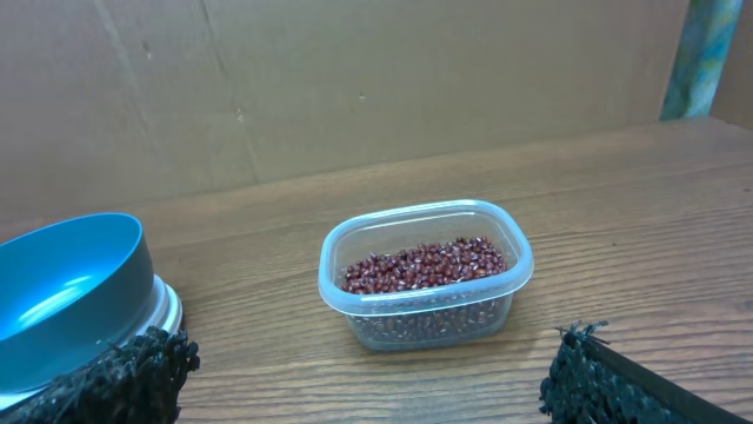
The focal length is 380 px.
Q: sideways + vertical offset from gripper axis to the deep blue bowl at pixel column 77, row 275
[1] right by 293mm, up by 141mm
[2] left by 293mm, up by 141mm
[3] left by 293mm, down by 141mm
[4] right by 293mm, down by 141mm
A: 3
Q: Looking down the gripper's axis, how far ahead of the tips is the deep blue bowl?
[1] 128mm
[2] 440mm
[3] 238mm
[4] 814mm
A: 3
